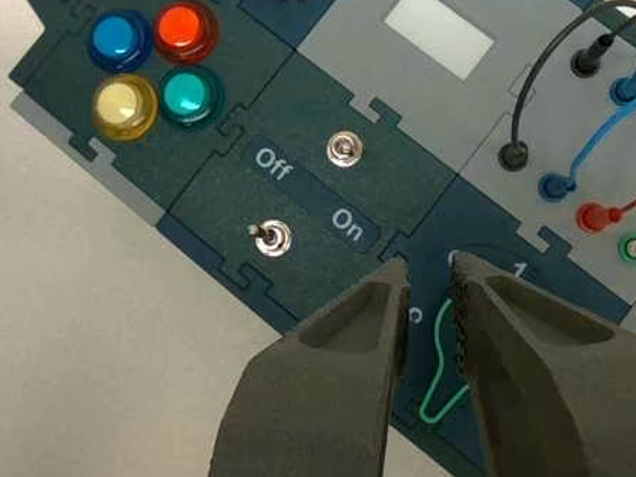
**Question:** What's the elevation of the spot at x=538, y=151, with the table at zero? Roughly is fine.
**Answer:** It's 3 in up.

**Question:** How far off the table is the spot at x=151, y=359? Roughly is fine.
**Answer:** Its height is 0 in.

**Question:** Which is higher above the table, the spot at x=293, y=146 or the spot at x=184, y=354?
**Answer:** The spot at x=293, y=146 is higher.

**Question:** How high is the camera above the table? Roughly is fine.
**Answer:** The camera is at 15 in.

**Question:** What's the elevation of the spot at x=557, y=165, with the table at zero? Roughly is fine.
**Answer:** It's 3 in up.

